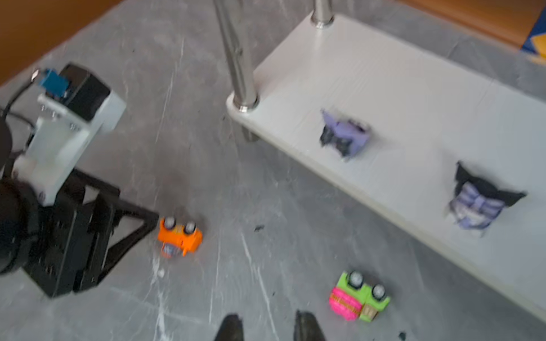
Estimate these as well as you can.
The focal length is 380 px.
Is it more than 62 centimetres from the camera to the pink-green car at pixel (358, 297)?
nope
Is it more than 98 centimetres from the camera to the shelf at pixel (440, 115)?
nope
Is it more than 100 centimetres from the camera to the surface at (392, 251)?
nope
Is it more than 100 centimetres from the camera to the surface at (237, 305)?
nope
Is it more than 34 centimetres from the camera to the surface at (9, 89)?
yep
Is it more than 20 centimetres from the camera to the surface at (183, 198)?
yep
